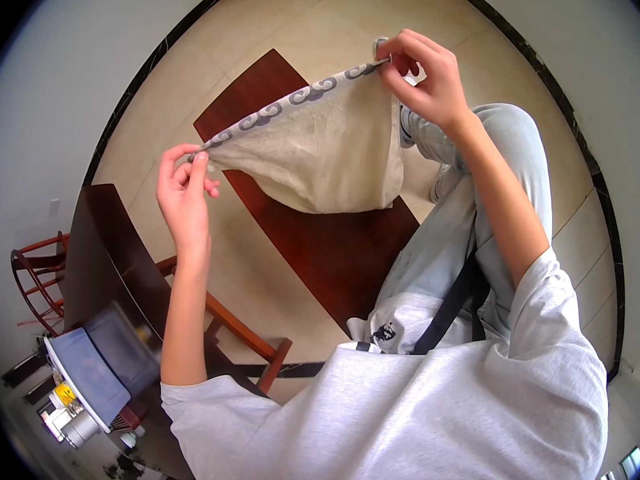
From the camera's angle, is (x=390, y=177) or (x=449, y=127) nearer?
(x=449, y=127)

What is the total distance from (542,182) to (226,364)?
61.3 cm

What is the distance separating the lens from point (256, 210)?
0.558m

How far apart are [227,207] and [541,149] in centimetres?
115.8

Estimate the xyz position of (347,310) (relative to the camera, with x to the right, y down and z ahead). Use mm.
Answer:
(63, 164, 554)

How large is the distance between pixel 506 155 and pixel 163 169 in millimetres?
440

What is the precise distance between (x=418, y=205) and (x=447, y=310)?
670 millimetres

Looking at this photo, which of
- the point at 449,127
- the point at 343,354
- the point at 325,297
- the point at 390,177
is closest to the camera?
the point at 449,127

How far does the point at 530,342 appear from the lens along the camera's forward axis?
0.184m

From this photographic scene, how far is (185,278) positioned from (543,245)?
0.449 m

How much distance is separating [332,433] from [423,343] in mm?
204

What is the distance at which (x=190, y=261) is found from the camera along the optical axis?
25.9cm

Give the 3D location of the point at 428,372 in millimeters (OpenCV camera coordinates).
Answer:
(125, 157, 239)

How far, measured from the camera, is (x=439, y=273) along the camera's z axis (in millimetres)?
356

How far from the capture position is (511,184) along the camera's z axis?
22.5 centimetres

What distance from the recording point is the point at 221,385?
1.006 feet

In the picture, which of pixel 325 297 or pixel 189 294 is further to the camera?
pixel 325 297

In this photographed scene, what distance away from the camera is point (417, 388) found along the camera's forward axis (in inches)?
8.82

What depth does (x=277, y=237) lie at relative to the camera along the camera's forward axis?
55.9 cm

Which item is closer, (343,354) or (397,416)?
(397,416)

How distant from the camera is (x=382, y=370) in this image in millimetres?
291

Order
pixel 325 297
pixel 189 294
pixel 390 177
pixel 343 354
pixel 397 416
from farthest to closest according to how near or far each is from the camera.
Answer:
pixel 325 297 > pixel 390 177 > pixel 343 354 > pixel 189 294 > pixel 397 416

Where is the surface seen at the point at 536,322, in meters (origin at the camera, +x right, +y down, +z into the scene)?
(0.244, 0.096, 0.187)
